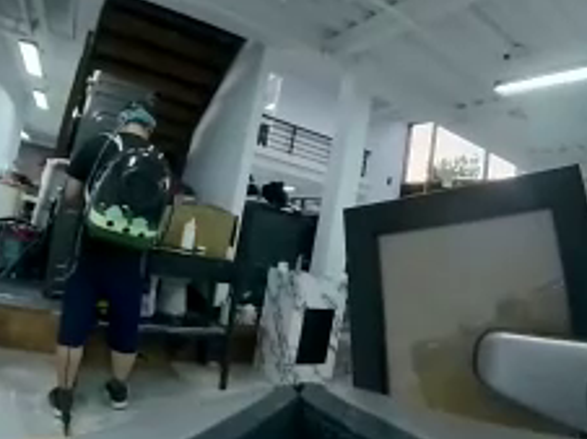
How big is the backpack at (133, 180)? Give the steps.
True size ≈ 42.0 cm
Edges: (115, 241), (144, 147)
Size in pixels = sqrt((144 - 115)^2 + (241 - 147)^2) = 98 px
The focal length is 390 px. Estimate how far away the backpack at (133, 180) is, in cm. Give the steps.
Distance = focal length * true size / size in pixels = 390 * 42.0 / 98 = 167.1 cm
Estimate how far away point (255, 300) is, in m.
3.11
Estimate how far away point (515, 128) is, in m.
4.28
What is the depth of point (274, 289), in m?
2.83
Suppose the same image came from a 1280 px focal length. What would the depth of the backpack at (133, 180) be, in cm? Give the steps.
Distance = focal length * true size / size in pixels = 1280 * 42.0 / 98 = 548.6 cm
